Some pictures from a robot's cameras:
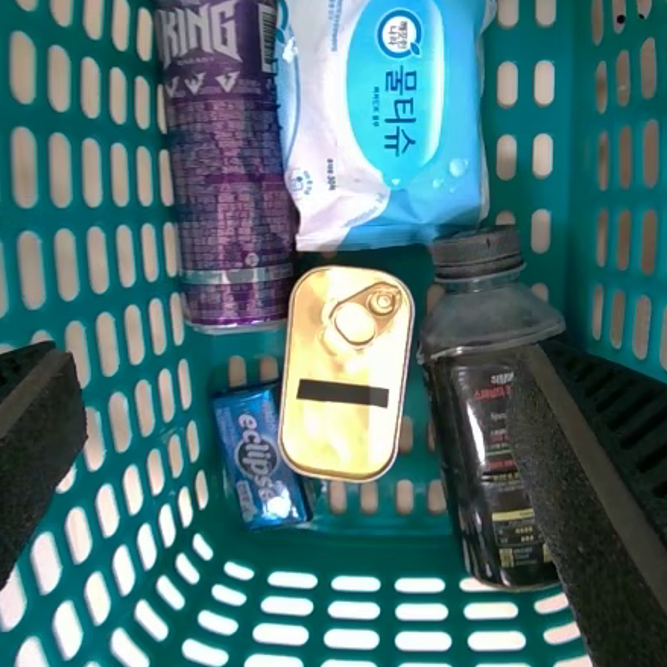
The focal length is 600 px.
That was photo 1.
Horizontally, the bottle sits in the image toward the right.
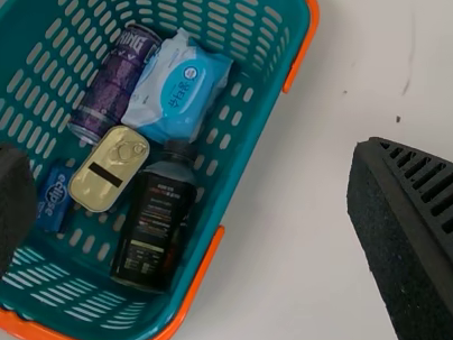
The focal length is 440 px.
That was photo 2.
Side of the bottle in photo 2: left.
